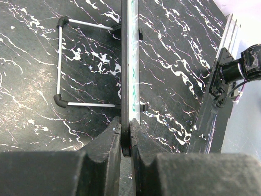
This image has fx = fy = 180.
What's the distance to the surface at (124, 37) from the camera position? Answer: I'd say 13.8cm.
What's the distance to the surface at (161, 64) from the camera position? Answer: I'd say 42.3cm.
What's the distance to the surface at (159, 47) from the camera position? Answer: I'd say 43.1cm.
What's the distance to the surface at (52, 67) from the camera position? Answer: I'd say 28.3cm.
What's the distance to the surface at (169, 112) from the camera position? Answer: I'd say 40.7cm.
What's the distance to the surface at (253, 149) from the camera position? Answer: I'd say 58.4cm.
